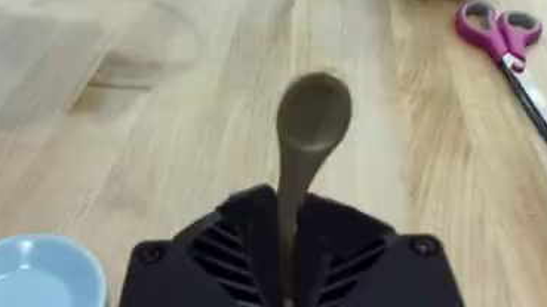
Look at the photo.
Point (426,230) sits 305 millimetres from the camera.
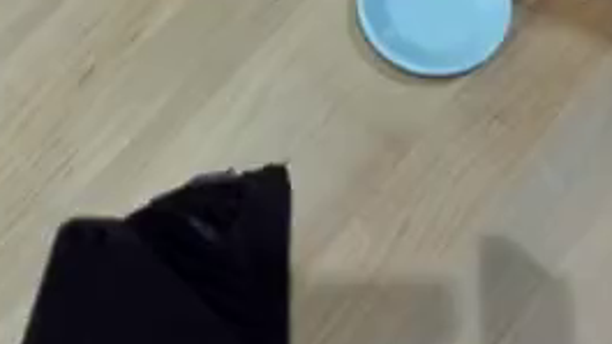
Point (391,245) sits 407 millimetres from the camera.
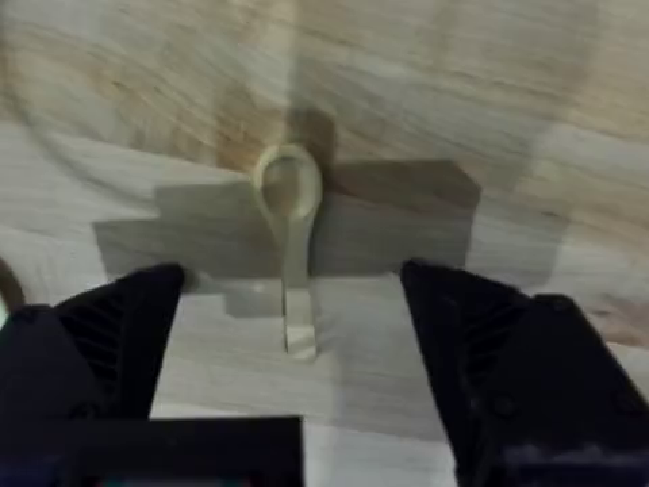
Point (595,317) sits 233 millimetres from the camera.
